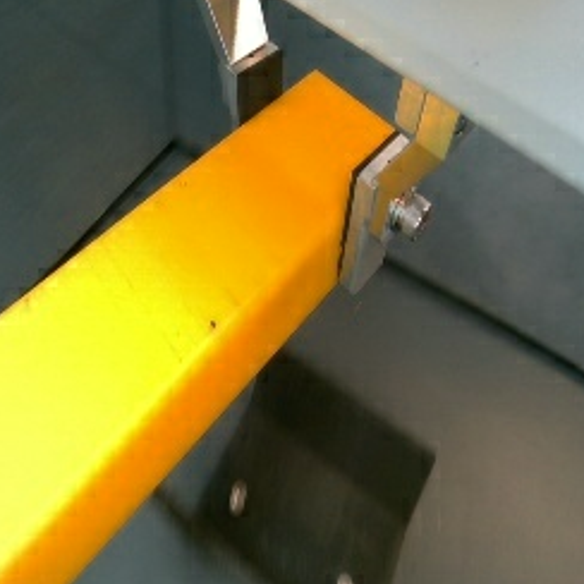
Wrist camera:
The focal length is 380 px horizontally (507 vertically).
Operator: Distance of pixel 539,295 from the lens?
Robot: 29.7 centimetres
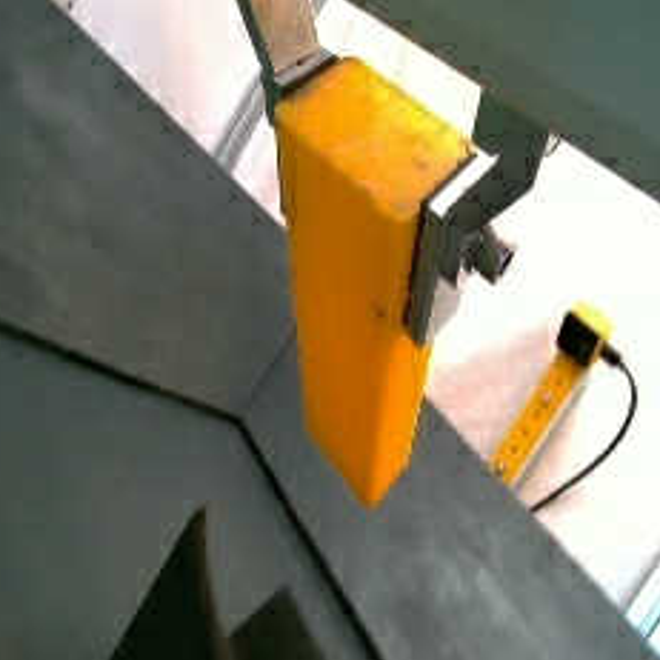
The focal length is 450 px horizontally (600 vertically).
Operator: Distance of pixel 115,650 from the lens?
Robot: 20.0 centimetres
